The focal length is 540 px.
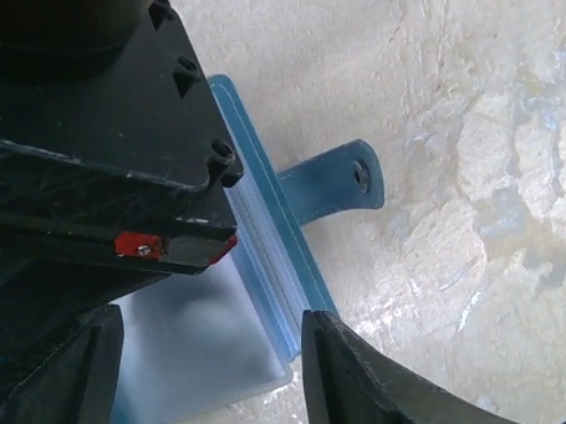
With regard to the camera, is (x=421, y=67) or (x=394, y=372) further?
(x=421, y=67)

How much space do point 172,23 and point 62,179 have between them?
0.060 meters

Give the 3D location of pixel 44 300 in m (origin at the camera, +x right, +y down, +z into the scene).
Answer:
(-0.051, 0.019, 0.111)

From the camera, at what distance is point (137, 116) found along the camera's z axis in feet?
0.225

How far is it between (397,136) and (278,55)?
0.181 feet

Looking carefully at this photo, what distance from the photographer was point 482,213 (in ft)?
0.718

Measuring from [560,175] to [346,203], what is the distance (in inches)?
4.03

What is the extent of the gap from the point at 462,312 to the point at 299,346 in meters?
0.075

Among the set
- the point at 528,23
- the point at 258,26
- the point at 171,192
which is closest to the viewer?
the point at 171,192

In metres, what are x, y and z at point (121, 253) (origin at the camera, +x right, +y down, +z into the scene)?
(-0.024, 0.006, 0.077)

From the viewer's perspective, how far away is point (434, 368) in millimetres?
212

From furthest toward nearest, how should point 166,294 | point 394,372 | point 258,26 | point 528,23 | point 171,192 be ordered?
point 528,23, point 258,26, point 166,294, point 394,372, point 171,192

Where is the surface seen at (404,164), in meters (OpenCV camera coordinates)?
(0.046, -0.018, 0.212)

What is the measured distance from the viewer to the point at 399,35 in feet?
0.701

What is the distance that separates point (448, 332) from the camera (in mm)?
214

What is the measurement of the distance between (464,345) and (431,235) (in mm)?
45

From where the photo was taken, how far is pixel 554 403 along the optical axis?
8.81 inches

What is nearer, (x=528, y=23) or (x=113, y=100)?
(x=113, y=100)

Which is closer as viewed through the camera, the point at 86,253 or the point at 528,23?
the point at 86,253

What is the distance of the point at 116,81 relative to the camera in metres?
0.070

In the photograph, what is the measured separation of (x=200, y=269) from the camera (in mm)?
88

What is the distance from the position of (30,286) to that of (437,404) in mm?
81

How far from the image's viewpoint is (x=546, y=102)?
22.7cm
